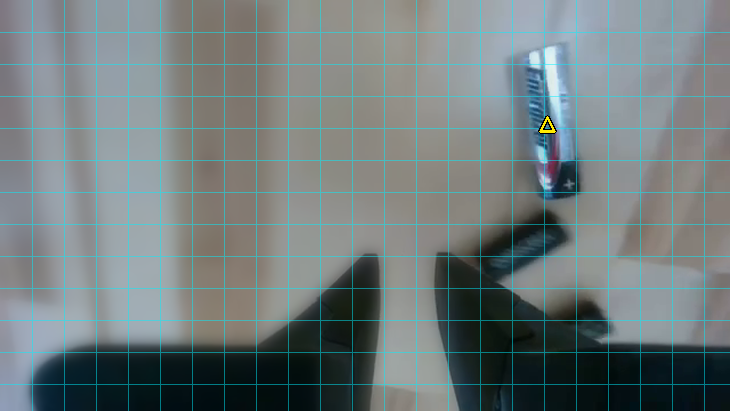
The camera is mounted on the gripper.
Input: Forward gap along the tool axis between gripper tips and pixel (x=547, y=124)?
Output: 3.2 cm
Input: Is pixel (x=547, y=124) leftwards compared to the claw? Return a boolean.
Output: false
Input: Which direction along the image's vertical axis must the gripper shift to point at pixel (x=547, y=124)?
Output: up
